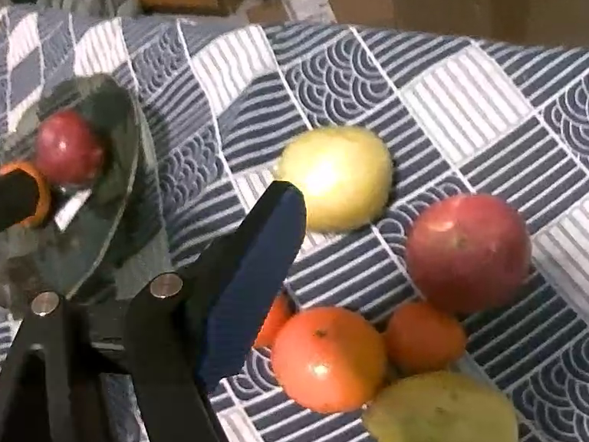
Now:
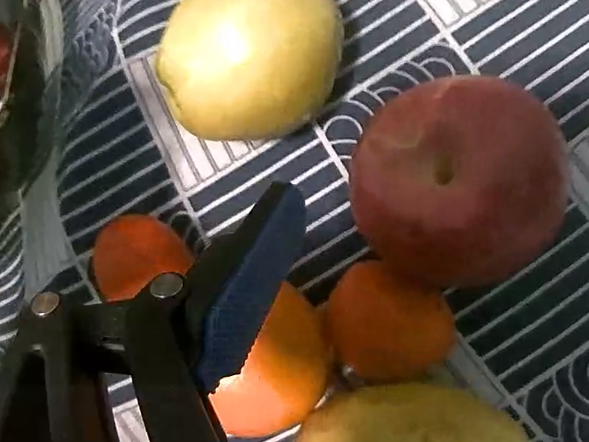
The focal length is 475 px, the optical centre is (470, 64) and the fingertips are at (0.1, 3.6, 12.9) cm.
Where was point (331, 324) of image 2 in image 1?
[390, 342]
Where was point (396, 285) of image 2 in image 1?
[432, 312]
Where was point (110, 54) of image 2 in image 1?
[218, 169]
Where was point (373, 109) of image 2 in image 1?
[410, 215]
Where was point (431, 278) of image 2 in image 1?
[454, 304]
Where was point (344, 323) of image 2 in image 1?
[400, 336]
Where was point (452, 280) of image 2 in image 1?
[467, 307]
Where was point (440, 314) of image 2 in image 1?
[459, 330]
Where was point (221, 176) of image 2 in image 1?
[305, 256]
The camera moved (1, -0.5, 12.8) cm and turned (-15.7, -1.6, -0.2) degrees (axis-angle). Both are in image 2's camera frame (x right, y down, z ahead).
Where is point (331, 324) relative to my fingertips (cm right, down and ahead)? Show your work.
Match in image 1: (390, 342)
Lens distortion: too large to triangulate
Estimated depth ≈ 13.9 cm
Right of the camera ≈ -4.7 cm
Down from the camera ≈ 8.8 cm
Offset = (right, down, depth) - fingertips = (-4.7, 8.8, 13.9) - (0.1, 3.6, 12.9) = (-4.8, 5.2, 1.0) cm
If I closed now, would that point be between the fingertips? no
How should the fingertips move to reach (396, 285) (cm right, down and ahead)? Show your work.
Match in image 1: (432, 312)
Lens distortion: too large to triangulate
Estimated depth ≈ 14.5 cm
Right of the camera ≈ -2.5 cm
Down from the camera ≈ 7.3 cm
Offset = (right, down, depth) - fingertips = (-2.5, 7.3, 14.5) - (0.1, 3.6, 12.9) = (-2.6, 3.7, 1.6) cm
If I closed now, would that point be between the fingertips? no
